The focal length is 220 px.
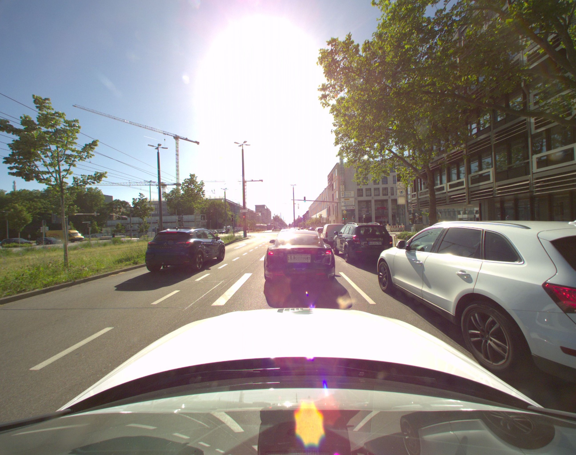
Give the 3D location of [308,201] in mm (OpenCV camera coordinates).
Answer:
(2464, -3825, 33241)

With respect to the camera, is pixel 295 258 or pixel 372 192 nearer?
pixel 295 258

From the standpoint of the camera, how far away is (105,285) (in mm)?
5882

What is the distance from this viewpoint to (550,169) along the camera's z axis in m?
14.0

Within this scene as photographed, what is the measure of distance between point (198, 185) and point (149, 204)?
1457 cm

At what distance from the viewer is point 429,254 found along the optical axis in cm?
346

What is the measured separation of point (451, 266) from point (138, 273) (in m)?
8.82

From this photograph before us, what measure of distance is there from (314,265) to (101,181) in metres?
8.92

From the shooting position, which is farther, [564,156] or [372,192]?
[372,192]

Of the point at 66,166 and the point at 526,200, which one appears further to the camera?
the point at 526,200

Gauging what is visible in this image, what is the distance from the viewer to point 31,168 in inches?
268

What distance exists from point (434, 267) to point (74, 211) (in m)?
25.8

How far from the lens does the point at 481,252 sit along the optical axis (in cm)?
256

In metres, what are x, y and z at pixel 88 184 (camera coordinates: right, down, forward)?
(-7.66, -1.56, 8.11)

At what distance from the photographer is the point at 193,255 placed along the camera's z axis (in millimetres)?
7357

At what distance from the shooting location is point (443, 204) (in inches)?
880

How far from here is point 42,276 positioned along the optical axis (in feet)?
19.7

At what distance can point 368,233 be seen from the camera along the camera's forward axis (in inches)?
336

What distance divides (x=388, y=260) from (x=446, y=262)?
184 cm

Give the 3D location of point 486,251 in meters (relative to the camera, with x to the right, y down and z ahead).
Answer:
(2.23, 0.28, 2.47)

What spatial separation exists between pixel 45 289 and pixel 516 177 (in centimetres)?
2574

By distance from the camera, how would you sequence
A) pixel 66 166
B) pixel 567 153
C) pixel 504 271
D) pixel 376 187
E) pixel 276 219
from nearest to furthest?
pixel 504 271
pixel 66 166
pixel 567 153
pixel 376 187
pixel 276 219

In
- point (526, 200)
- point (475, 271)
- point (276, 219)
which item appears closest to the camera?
point (475, 271)
